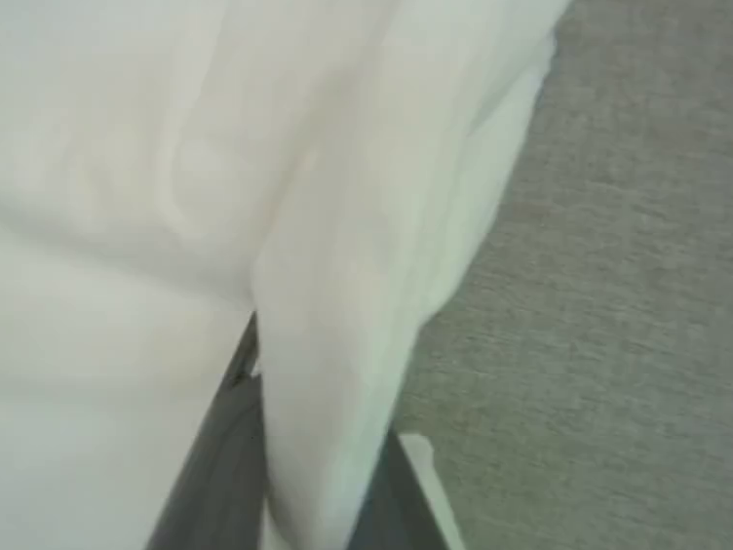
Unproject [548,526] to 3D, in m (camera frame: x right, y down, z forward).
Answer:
(0.038, 0.053, 0.110)

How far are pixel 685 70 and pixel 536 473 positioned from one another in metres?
0.091

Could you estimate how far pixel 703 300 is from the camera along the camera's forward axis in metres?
0.111

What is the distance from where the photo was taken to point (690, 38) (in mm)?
112

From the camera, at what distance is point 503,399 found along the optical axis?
0.109m

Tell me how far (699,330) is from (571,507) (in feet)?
0.149

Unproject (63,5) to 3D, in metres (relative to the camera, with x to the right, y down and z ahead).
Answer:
(-0.082, -0.074, 0.117)

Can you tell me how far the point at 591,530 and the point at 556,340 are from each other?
41 millimetres

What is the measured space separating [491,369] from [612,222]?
0.130 feet

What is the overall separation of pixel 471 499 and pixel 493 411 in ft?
0.066

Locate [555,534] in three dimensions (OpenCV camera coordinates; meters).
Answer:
(0.040, 0.055, 0.110)

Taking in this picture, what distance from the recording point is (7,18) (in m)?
0.119

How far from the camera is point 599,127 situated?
111 millimetres

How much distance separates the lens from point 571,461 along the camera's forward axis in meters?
0.110

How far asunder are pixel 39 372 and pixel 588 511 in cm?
14.4

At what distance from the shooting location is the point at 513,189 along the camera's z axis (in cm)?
10.9

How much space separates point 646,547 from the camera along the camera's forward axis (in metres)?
0.110

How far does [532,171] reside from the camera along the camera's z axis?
110 millimetres
